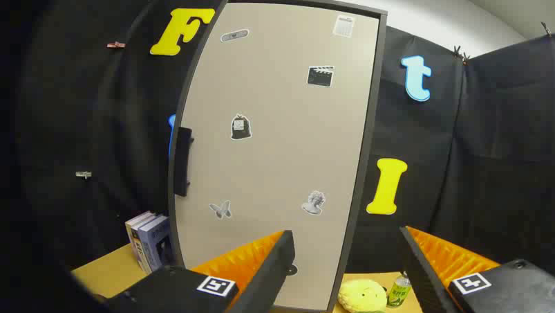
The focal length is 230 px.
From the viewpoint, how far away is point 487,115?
2.146 feet

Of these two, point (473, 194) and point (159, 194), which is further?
point (159, 194)

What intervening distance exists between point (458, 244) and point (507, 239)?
0.897ft

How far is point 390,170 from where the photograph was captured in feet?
3.075

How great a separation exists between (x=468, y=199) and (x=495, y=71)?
27.95 inches

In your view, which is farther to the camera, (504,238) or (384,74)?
(384,74)

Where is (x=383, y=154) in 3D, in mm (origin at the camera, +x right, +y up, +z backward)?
(476, 7, -941)

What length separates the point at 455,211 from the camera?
77.3cm

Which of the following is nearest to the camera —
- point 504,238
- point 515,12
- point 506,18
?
point 504,238

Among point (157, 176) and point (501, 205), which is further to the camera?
point (157, 176)

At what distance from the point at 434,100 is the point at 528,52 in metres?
0.580

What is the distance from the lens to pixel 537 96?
1.204 feet

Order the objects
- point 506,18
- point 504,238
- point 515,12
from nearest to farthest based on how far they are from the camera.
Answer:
point 504,238
point 515,12
point 506,18

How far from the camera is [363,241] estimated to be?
0.983 meters

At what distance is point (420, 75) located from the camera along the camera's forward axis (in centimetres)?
87.7

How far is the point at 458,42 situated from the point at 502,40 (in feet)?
1.888

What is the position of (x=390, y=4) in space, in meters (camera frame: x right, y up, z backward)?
(0.566, 0.999, -0.893)

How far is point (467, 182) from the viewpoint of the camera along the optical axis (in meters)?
0.735

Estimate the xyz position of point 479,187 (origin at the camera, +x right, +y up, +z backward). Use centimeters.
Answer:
(80.9, -17.8, -65.6)

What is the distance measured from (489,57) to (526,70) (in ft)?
0.934

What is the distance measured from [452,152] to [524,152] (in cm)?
44.2

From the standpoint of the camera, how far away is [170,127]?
937mm

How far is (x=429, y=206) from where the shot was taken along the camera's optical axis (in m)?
0.946
